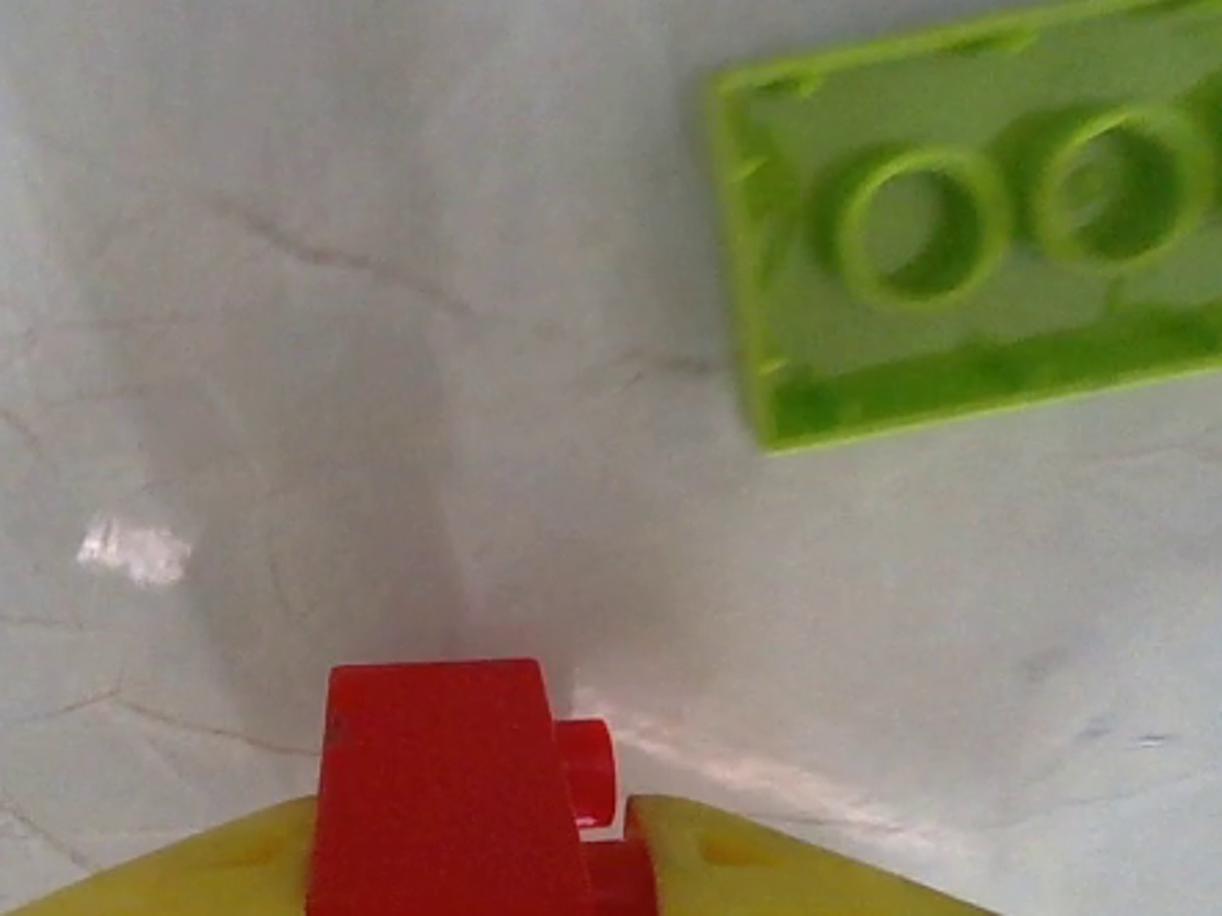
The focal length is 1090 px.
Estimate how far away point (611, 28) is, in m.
0.094
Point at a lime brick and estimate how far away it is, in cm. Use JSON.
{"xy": [1044, 227], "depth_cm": 8.7}
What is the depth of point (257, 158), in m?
0.097
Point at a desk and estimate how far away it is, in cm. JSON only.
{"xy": [23, 200], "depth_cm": 9.8}
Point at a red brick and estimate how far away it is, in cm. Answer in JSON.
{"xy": [437, 793], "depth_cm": 8.5}
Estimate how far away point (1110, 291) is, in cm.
9.1
